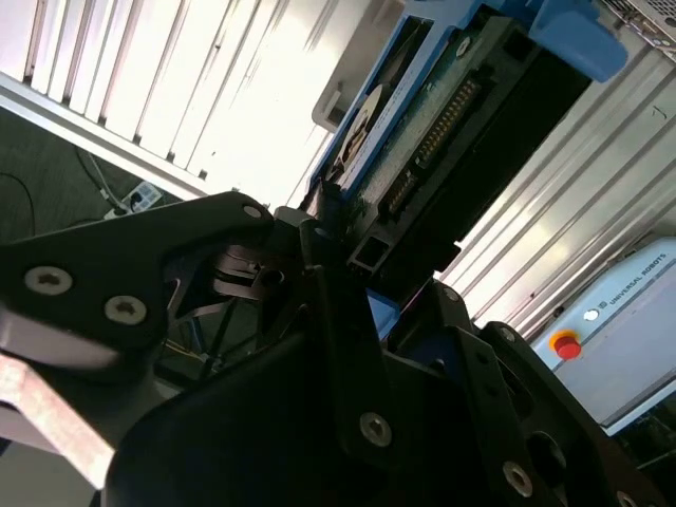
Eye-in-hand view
(1) I'm trying to figure out how much farther back point <633, 152> is than the disk at <423, 138>. Any idea? Round it. Write numbers in words.
Solution: thirty-five centimetres
(2) Could you estimate how far point <275, 459> is from the camera? Round it. Write numbers in words.
Solution: six centimetres
(3) What's the depth of point <544, 164> in this frame? Round it. Write numbers in words.
Solution: forty-six centimetres
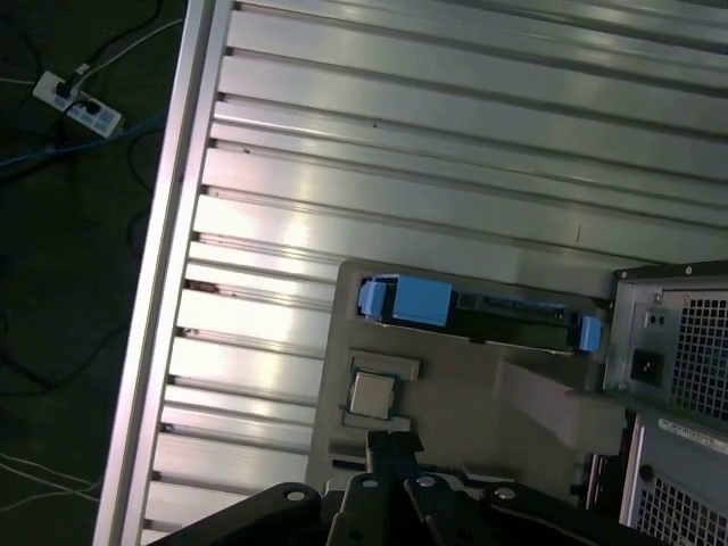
(4) I'm trying to figure out how much farther back point <104, 380> is than the flat silver-grey rectangular disk at <499, 307>. Any idea? Round it. Write numbers in words.
Solution: ninety-five centimetres
(5) Could you estimate how far point <389, 256> is from the camera? Round it. Write numbers in words.
Solution: thirty-eight centimetres
(6) What's the depth of point <526, 46> in this frame? Round it. Write numbers in words.
Solution: thirty-nine centimetres
